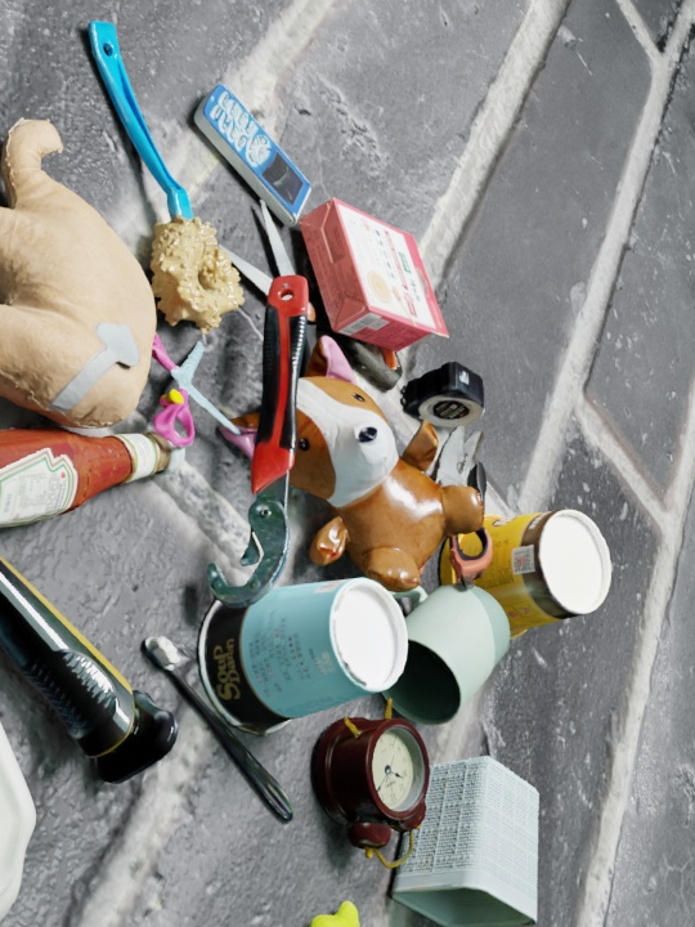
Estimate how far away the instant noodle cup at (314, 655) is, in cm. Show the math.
Edge pixels: (199, 676), (406, 622)
Real size across the view ≈ 15.2 cm
Size in pixels = √((406 − 199)² + (676 − 622)²) = 214 px
Focal length ≈ 1180 px
Distance = focal length × real size ÷ size in pixels = 1180 × 15.2 ÷ 214 = 83.8 cm
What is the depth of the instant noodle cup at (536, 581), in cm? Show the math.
Edge pixels: (476, 581), (611, 581)
Real size across the view ≈ 12.3 cm
Size in pixels = 611 − 476 = 135 px
Distance = focal length × real size ÷ size in pixels = 1180 × 12.3 ÷ 135 = 107.5 cm
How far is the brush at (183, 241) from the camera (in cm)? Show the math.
Edge pixels: (111, 23), (189, 322)
Real size across the view ≈ 23.6 cm
Size in pixels = √((189 − 111)² + (322 − 23)²) = 309 px
Distance = focal length × real size ÷ size in pixels = 1180 × 23.6 ÷ 309 = 90.1 cm
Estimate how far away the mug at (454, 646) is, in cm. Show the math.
Edge pixels: (493, 597), (393, 705)
Real size across the view ≈ 12.4 cm
Size in pixels = √((493 − 393)² + (705 − 597)²) = 147 px
Distance = focal length × real size ÷ size in pixels = 1180 × 12.4 ÷ 147 = 99.5 cm
